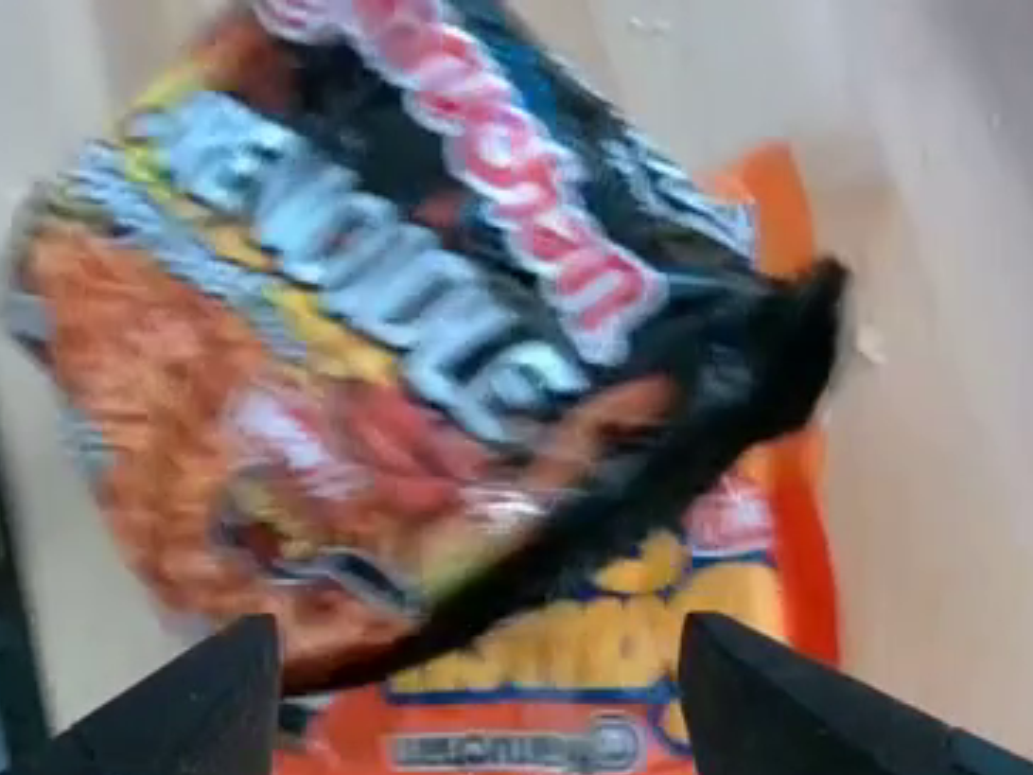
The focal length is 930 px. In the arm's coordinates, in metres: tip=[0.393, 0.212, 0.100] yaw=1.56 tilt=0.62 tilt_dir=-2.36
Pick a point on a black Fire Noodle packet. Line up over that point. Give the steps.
Black Fire Noodle packet: pixel (361, 313)
Where the gripper would land: (620, 638)
Offset right in the picture ≈ -0.029 m
Offset up in the picture ≈ 0.050 m
Picture right, in the arm's axes = (cos(yaw), sin(yaw)) = (cos(1.56), sin(1.56)) = (0.011, 1.000)
Picture up, in the arm's axes = (-sin(yaw), cos(yaw)) = (-1.000, 0.011)
Move = offset right × picture right + offset up × picture up = -0.029 × (0.011, 1.000) + 0.050 × (-1.000, 0.011) = (-0.050, -0.028) m
Target = tip + move = (0.393, 0.212) + (-0.050, -0.028) = (0.343, 0.184) m
Distance to move = √((-0.050)² + (-0.028)²) = 0.057 m
Lined up before moving (within 0.02 m)? 0.057 ≥ 0.02, so no
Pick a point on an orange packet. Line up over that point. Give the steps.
Orange packet: pixel (651, 708)
Where the gripper would land: (620, 638)
Offset right in the picture ≈ 0.005 m
Offset up in the picture ≈ -0.012 m
Picture right, in the arm's axes = (cos(yaw), sin(yaw)) = (cos(1.56), sin(1.56)) = (0.011, 1.000)
Picture up, in the arm's axes = (-sin(yaw), cos(yaw)) = (-1.000, 0.011)
Move = offset right × picture right + offset up × picture up = 0.005 × (0.011, 1.000) + (-0.012) × (-1.000, 0.011) = (0.012, 0.005) m
Target = tip + move = (0.393, 0.212) + (0.012, 0.005) = (0.405, 0.217) m
Distance to move = √(0.012² + 0.005²) = 0.013 m
Lined up before moving (within 0.02 m)? 0.013 < 0.02, so yes
